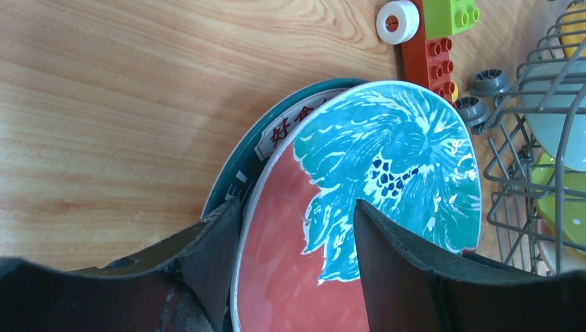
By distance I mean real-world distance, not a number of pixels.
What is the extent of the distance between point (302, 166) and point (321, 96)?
0.04 meters

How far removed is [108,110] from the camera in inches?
4.98

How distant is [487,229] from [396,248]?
0.39 meters

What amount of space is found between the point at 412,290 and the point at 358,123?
0.399 feet

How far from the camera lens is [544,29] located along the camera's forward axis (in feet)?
1.41

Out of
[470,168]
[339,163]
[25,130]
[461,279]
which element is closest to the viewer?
[461,279]

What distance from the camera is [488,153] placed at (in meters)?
0.37

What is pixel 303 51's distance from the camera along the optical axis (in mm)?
181

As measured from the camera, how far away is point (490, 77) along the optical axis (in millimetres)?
297

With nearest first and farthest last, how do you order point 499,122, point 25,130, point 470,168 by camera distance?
point 25,130, point 470,168, point 499,122

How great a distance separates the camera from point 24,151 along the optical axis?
0.11 metres

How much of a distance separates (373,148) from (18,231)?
0.18 m

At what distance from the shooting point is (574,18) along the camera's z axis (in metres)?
0.33

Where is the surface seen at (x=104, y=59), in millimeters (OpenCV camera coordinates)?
(-76, -43, 123)

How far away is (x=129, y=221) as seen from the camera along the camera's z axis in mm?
137

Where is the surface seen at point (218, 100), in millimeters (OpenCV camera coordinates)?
(-37, -33, 154)

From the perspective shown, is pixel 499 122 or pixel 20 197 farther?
pixel 499 122

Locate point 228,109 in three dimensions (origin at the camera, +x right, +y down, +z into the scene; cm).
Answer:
(-3.3, -2.9, 15.8)

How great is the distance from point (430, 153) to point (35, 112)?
22.4cm

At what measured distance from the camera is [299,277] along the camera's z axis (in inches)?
7.01

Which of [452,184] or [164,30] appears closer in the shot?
[164,30]

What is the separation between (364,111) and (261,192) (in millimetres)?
79

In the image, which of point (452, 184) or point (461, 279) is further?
point (452, 184)
